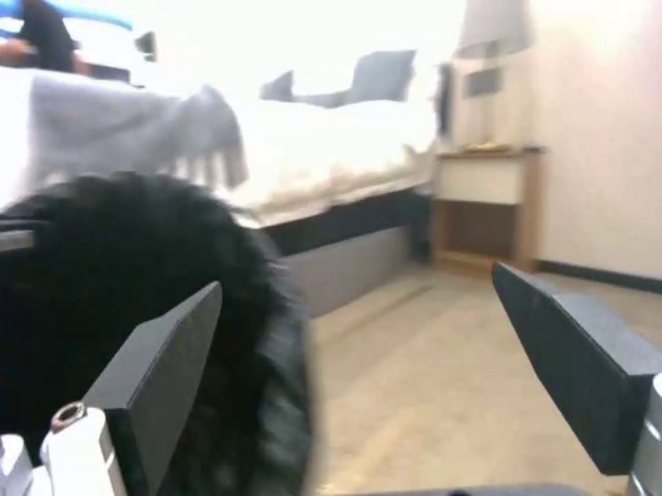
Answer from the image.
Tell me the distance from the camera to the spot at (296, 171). 1.04 m
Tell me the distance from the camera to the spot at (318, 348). 1.02 m
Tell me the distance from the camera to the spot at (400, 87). 1.76 m
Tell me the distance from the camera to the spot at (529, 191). 1.47 m
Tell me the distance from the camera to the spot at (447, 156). 1.58 m
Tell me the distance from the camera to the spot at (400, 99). 1.77 m
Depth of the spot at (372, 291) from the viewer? 1.44 m
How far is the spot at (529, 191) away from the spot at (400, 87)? 0.73 m
